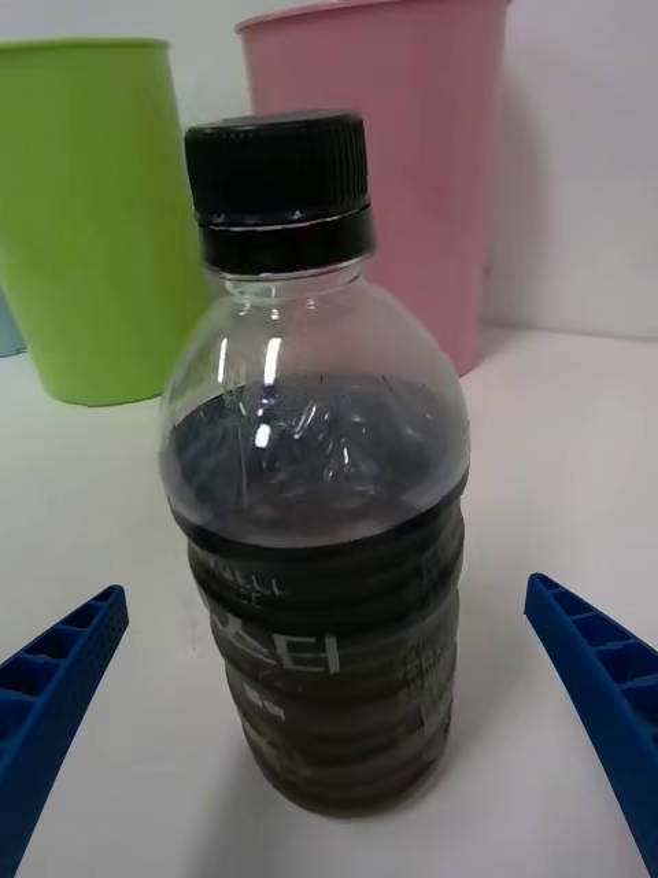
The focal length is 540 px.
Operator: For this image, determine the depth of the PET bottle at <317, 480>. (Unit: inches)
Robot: 4 inches
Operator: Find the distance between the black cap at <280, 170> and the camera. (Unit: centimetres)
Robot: 8 centimetres
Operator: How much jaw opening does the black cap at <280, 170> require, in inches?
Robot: 1 inch
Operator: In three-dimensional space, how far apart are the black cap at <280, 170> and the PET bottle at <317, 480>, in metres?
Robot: 0.05 metres
